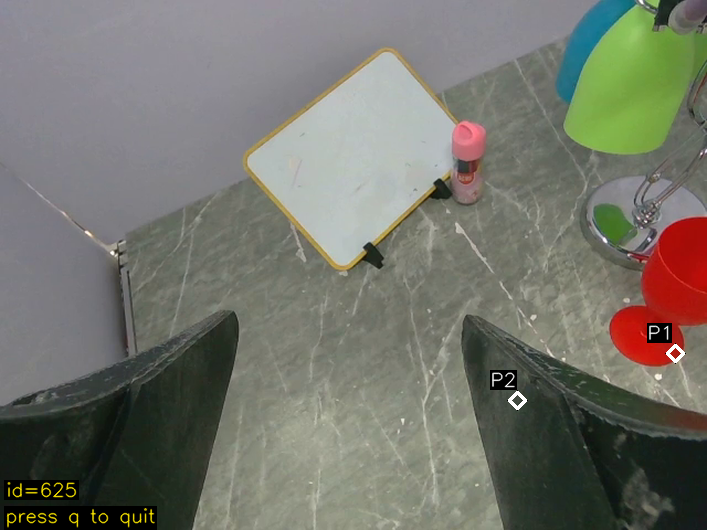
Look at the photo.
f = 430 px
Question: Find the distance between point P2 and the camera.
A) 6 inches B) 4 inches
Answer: B) 4 inches

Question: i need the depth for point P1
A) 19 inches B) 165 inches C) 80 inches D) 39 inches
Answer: A) 19 inches

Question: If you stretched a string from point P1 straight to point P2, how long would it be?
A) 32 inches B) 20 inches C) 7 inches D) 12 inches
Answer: B) 20 inches

